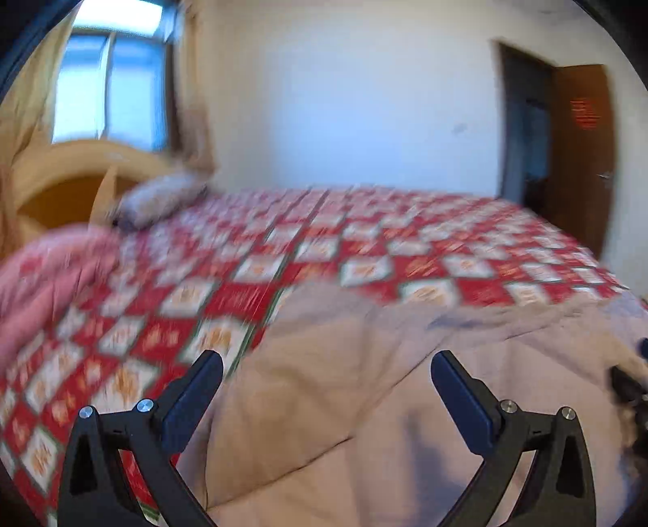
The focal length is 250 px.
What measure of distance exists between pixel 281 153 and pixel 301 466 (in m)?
2.046

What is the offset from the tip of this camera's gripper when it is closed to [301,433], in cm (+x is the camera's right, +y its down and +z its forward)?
(-1.9, 8.3, 3.4)

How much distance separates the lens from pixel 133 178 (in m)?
0.959

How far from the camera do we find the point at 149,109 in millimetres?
1088

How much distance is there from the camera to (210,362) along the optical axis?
0.096 m

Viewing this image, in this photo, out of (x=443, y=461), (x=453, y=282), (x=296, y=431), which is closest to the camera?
(x=443, y=461)

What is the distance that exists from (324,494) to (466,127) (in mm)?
2327

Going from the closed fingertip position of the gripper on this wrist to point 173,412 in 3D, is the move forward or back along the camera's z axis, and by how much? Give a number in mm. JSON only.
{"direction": "back", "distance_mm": 69}

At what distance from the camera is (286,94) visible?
5.078 ft

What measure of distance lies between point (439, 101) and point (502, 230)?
1623 millimetres

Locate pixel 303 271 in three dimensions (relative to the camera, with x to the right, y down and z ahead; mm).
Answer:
(-40, -14, 430)

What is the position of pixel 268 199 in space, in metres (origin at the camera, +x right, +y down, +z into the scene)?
(-0.255, -0.350, 1.041)

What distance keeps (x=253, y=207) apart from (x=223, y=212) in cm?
12.1

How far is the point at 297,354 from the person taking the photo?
0.227 meters

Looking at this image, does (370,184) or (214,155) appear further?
(370,184)

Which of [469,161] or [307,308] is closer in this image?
[307,308]

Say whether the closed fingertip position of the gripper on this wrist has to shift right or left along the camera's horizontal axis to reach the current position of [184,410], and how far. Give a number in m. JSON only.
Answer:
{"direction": "left", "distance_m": 0.049}

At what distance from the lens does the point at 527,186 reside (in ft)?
9.423

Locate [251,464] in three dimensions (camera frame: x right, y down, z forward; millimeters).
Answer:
(-55, 134, 139)

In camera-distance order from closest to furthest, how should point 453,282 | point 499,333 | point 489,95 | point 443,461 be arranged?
1. point 443,461
2. point 499,333
3. point 453,282
4. point 489,95

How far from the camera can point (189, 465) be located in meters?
0.131

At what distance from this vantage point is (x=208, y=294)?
0.370m

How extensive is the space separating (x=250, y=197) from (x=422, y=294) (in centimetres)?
102.5

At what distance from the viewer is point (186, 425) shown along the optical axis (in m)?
0.066

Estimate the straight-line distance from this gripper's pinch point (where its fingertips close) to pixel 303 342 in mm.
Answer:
118

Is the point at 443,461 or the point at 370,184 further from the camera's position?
the point at 370,184

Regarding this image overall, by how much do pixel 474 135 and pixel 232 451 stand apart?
2368mm
